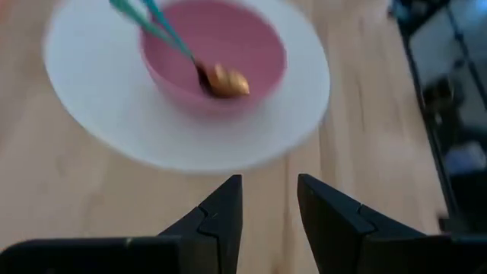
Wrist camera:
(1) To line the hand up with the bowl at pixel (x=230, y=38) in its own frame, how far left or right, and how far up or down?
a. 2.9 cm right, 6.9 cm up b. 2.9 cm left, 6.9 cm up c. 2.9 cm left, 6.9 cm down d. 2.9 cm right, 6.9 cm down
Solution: b. 2.9 cm left, 6.9 cm up
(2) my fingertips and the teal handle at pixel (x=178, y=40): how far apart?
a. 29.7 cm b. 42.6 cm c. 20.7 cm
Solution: c. 20.7 cm
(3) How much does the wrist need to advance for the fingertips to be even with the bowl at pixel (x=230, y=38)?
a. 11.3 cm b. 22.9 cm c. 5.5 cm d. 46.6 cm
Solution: b. 22.9 cm
